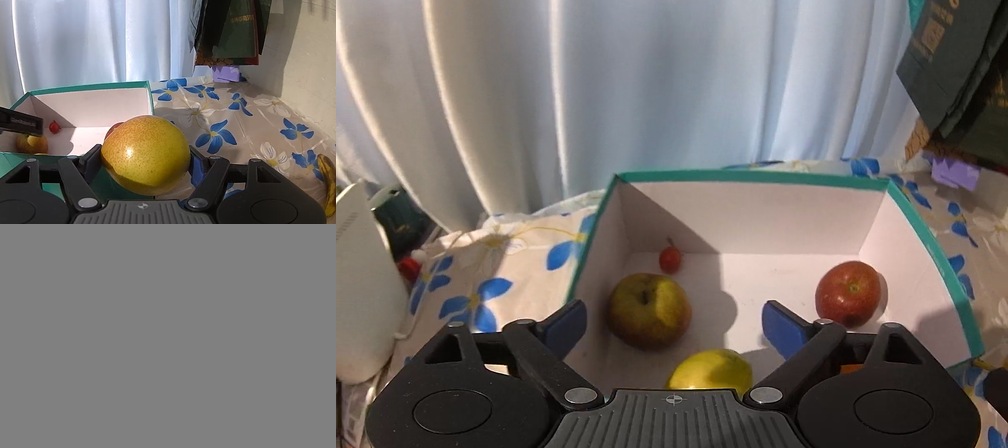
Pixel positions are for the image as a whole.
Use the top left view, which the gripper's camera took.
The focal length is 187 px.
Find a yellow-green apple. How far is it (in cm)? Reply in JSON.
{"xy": [32, 144], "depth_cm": 29.8}
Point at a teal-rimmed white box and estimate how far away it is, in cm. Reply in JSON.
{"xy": [91, 89], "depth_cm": 37.4}
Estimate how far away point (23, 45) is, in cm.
43.1
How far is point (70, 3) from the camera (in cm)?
44.3
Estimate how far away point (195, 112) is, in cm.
45.0
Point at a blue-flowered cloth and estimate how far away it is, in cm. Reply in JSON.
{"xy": [253, 115], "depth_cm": 41.3}
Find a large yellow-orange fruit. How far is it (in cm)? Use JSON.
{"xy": [146, 153], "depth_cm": 10.0}
